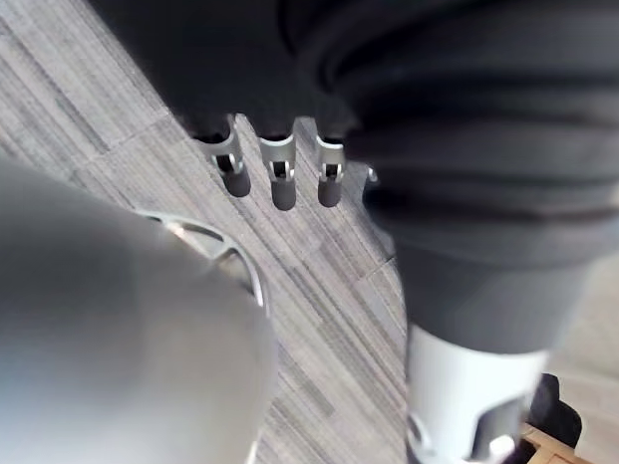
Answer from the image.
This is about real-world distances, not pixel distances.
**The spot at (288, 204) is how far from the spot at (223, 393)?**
13.7 cm

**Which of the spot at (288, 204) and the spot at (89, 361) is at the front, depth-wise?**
The spot at (89, 361)

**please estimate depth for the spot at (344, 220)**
63.6 cm

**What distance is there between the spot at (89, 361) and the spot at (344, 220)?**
57.8 cm

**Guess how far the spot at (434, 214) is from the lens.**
5.7 cm

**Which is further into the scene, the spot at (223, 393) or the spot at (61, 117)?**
The spot at (61, 117)

